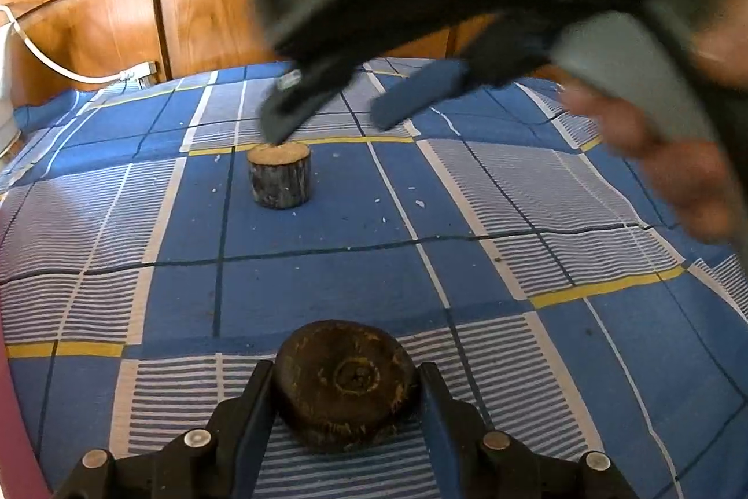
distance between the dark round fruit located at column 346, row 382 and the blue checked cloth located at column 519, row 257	0.123 m
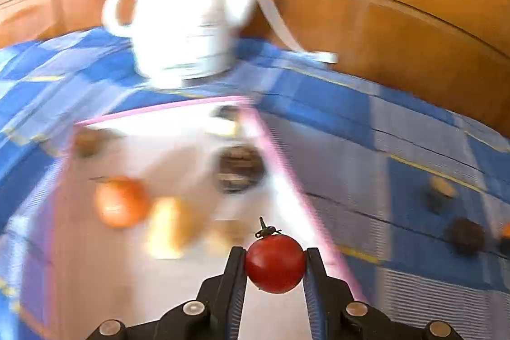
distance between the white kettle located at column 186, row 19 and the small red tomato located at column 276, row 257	0.325 m
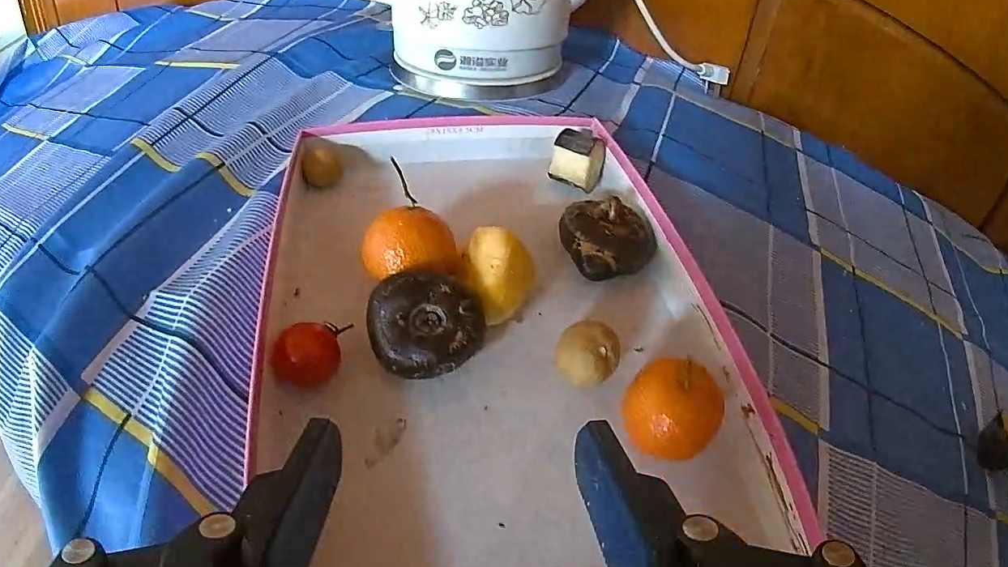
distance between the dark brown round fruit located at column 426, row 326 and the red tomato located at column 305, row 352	0.047 m
